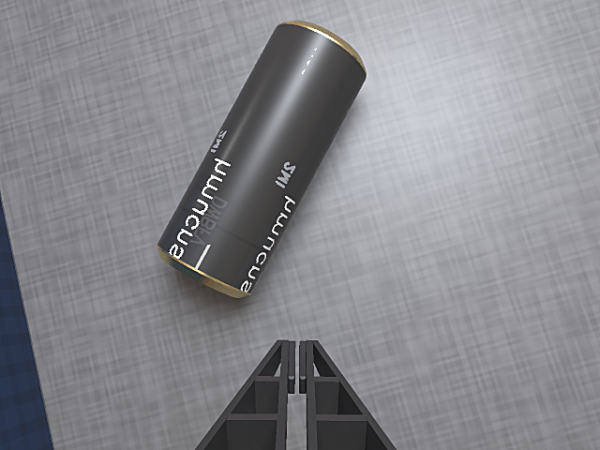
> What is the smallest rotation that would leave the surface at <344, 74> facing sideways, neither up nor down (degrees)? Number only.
42
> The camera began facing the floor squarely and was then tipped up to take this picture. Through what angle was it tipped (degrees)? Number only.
9
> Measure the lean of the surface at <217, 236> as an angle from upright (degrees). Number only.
80
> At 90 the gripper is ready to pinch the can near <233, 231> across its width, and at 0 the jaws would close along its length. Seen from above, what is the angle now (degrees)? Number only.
63
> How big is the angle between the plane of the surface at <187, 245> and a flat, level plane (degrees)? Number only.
14
